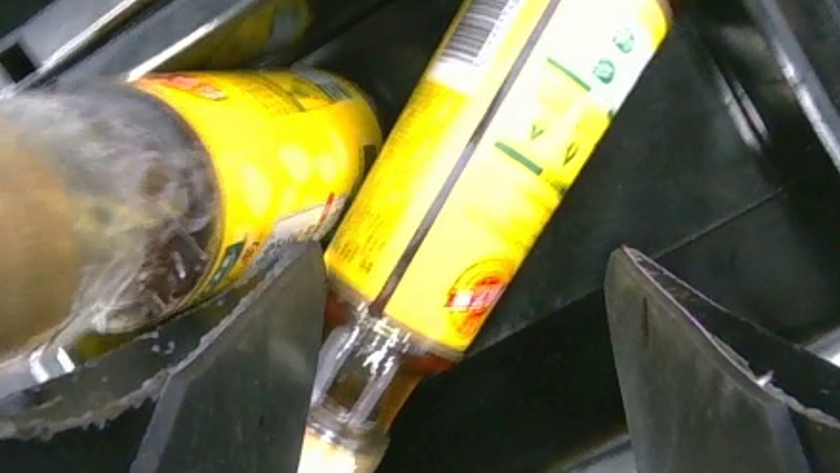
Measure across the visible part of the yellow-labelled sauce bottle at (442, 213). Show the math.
Real size ~ 3.7 cm
Endpoints: (373, 171), (520, 262)
Size in the image = sqrt((520 - 373)**2 + (262 - 171)**2) = 173 px
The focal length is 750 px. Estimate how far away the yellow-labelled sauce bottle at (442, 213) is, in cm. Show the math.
Depth = focal length * real size / size in the image = 750 * 3.7 / 173 = 16.0 cm
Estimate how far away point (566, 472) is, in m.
0.139
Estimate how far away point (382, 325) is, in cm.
14.9
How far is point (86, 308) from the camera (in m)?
0.095
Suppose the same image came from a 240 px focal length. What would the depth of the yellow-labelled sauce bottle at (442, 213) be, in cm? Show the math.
Depth = focal length * real size / size in the image = 240 * 3.7 / 173 = 5.1 cm
